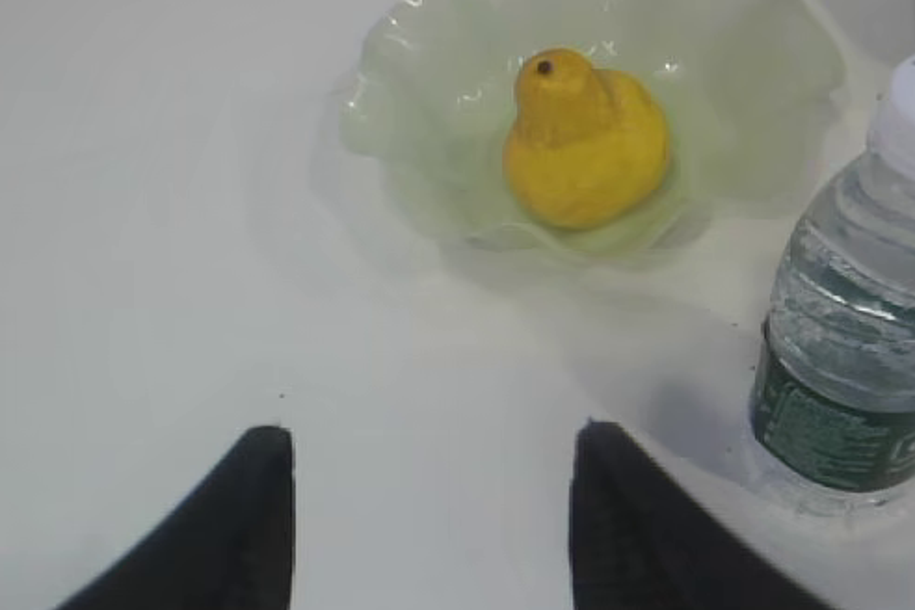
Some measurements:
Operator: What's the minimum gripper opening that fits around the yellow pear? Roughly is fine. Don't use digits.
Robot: seven centimetres
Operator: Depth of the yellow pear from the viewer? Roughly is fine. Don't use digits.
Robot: thirty-nine centimetres
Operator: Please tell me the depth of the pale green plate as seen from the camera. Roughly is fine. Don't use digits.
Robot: forty-seven centimetres
